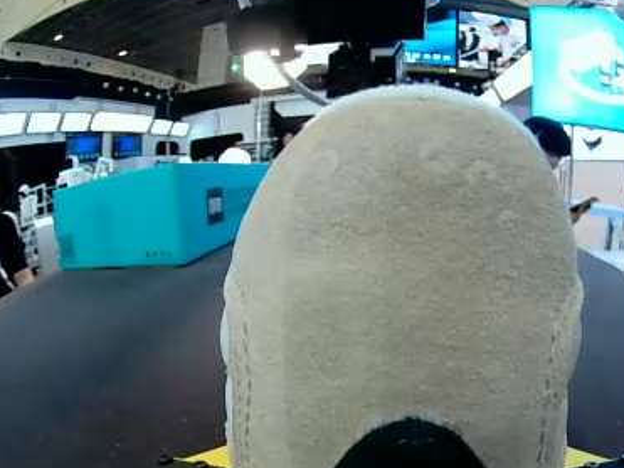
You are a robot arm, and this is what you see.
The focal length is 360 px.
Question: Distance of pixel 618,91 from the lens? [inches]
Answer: Roughly 41.8 inches

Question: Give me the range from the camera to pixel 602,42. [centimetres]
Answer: Roughly 105.2 centimetres

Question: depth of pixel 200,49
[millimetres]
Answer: Roughly 5658 millimetres

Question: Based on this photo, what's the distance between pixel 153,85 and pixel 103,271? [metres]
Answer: Roughly 6.710 metres

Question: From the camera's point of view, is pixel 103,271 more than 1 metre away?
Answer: No

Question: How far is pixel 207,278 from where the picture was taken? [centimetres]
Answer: Roughly 41.0 centimetres

